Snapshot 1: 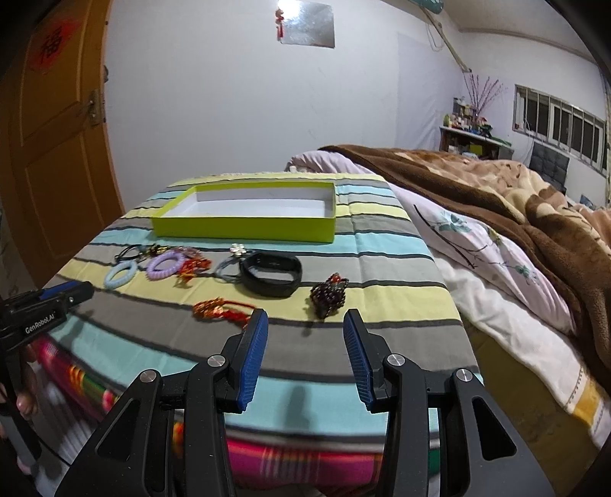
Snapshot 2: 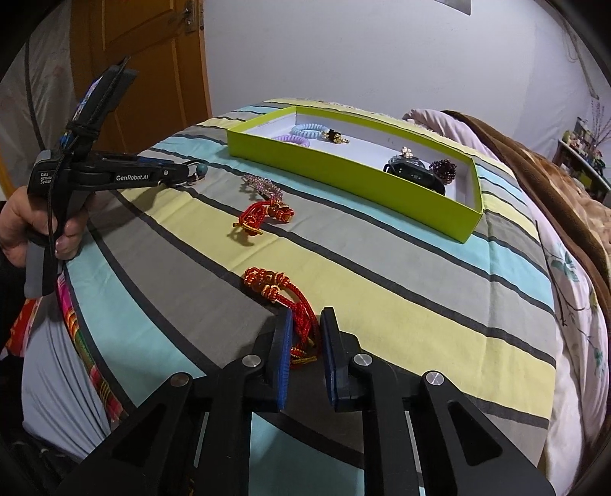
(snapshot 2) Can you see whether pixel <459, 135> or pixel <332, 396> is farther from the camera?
pixel <459, 135>
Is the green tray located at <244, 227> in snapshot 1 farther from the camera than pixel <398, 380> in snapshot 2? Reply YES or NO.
YES
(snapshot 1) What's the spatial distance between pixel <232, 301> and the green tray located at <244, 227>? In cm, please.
approximately 12.3 cm
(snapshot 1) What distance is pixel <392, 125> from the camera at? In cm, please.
approximately 165.0 cm
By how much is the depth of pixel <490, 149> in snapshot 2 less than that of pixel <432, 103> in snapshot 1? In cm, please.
124.2 cm
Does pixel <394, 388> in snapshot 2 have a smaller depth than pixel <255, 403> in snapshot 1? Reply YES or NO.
YES
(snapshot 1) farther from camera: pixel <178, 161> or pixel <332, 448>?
pixel <178, 161>
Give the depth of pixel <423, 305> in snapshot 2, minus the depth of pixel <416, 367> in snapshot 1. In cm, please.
6.6 cm
